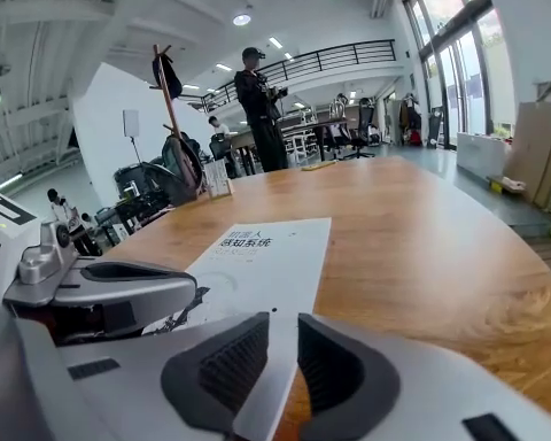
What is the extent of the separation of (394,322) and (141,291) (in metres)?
0.19

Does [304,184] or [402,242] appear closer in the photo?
[402,242]

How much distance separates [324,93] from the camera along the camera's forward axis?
192.21 inches

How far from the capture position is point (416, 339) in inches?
3.49

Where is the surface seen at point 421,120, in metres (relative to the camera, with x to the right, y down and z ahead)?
(3.588, -2.547, 3.190)

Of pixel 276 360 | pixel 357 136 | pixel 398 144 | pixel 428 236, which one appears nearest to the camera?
pixel 276 360

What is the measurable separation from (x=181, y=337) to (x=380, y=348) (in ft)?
0.29

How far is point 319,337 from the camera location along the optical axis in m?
0.08

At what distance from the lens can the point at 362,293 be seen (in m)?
0.14

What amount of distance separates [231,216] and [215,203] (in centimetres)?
20.4

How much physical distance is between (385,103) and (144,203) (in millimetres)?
6380

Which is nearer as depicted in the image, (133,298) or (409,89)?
(133,298)

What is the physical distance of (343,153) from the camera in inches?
121.10

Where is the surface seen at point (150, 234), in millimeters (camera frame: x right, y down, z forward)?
(-387, 41, 474)

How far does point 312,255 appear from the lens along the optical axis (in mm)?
214

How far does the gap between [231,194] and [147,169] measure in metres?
0.52

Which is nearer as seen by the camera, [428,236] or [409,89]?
[428,236]

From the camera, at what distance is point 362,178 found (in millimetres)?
465

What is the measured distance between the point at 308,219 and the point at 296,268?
127 mm

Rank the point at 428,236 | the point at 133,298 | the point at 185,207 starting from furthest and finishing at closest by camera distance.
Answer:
the point at 185,207, the point at 428,236, the point at 133,298

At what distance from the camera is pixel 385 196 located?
0.32m

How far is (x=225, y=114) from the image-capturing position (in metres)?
5.67

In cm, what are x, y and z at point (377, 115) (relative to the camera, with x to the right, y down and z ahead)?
(325.7, -345.1, 468.9)
